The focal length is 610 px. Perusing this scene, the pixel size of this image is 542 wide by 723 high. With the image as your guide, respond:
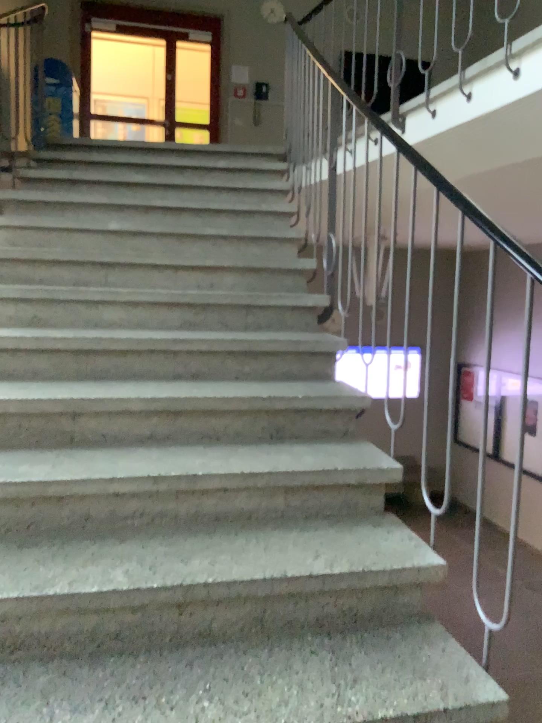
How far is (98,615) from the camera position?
53.6 inches

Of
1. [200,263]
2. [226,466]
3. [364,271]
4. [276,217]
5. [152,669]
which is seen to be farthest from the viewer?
[276,217]

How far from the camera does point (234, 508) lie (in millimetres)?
1710

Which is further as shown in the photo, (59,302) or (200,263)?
(200,263)

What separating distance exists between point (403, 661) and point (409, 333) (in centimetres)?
87

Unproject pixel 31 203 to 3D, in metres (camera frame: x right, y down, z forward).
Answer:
(-1.31, -0.83, 3.34)

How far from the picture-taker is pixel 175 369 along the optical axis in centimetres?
220

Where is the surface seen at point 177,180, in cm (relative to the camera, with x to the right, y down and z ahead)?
(-57, -106, 374)

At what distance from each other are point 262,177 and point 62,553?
2.87 metres

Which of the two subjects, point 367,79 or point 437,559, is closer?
point 437,559

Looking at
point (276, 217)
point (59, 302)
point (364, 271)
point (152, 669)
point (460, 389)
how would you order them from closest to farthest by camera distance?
point (152, 669)
point (460, 389)
point (364, 271)
point (59, 302)
point (276, 217)

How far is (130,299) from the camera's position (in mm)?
2555

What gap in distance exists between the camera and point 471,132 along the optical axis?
2789 millimetres

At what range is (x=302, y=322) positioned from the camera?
8.44 ft

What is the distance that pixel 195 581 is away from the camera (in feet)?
4.58

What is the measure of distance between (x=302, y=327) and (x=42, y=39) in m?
3.09

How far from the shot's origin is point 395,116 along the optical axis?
3.18 m

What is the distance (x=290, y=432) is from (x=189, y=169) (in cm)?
244

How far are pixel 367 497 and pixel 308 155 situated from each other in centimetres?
175

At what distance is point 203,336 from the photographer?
2.39 meters

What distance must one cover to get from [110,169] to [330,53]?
1.58 m

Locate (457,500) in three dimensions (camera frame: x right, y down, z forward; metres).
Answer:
(0.48, 0.38, 1.57)

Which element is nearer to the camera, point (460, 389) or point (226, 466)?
point (460, 389)
